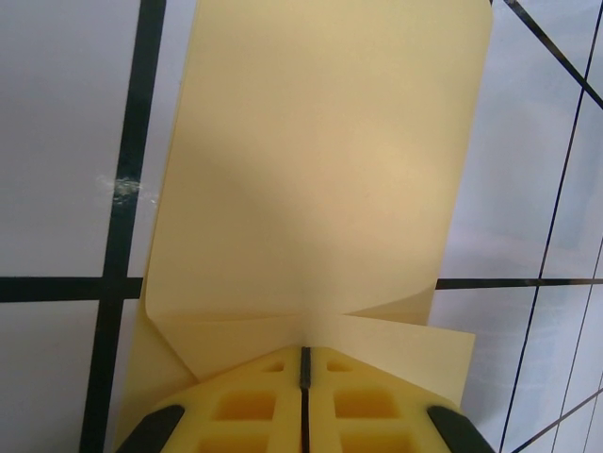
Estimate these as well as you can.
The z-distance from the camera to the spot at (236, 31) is 7.0 cm.
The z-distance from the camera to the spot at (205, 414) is 6.3 cm.
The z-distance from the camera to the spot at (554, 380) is 23.6 cm.
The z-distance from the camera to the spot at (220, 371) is 8.1 cm.
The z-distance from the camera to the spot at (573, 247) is 21.3 cm.
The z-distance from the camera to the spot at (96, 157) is 6.0 cm.
